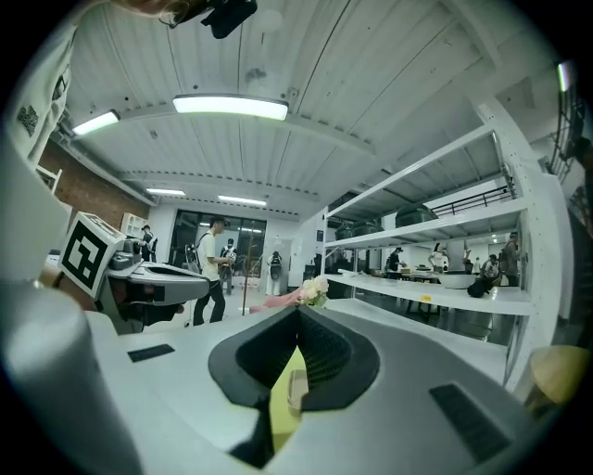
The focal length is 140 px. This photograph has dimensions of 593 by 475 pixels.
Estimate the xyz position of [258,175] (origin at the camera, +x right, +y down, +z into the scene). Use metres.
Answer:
(-0.824, -1.289, 2.800)

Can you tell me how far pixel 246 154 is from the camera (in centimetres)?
215.5

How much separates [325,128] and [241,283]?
466.8cm

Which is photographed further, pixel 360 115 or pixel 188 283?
pixel 360 115

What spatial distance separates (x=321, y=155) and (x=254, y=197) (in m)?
2.272

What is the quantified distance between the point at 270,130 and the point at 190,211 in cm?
456.0

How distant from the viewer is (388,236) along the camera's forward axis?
92.8cm

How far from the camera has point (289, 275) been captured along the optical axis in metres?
4.474

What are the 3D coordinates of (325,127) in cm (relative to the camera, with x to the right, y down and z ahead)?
(36.4, -136.9, 149.2)

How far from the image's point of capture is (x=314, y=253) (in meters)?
5.084

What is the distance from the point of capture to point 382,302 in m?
3.118

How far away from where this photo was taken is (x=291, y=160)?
7.480 ft

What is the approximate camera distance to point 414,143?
115.9cm

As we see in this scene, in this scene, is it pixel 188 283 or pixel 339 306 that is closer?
pixel 188 283

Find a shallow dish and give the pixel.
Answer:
(296, 389)

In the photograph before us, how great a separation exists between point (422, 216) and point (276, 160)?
7.507 feet

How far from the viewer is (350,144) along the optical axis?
156.8cm

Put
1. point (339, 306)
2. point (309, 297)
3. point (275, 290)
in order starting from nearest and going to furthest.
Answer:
point (309, 297) → point (339, 306) → point (275, 290)
